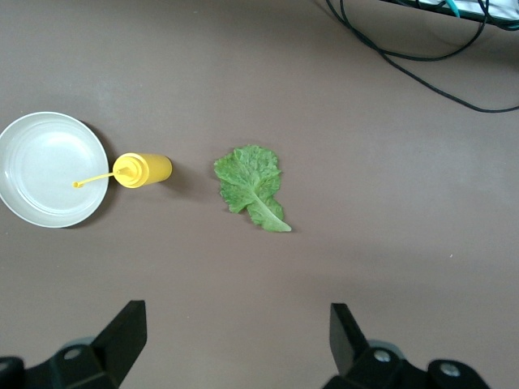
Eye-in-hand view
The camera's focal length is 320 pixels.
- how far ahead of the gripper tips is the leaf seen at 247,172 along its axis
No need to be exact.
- approximately 39 cm
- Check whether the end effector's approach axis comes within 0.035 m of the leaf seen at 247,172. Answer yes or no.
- no
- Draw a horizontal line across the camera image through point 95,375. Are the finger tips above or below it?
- above
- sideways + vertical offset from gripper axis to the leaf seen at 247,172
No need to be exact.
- left: 1 cm, up: 6 cm
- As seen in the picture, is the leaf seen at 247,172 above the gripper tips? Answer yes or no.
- yes
